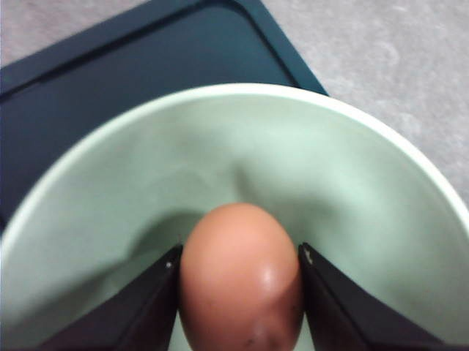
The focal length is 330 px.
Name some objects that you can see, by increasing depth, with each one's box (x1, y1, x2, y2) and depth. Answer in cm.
1. light green bowl: [1, 84, 469, 347]; 12.1 cm
2. black plastic tray: [0, 0, 326, 225]; 15.4 cm

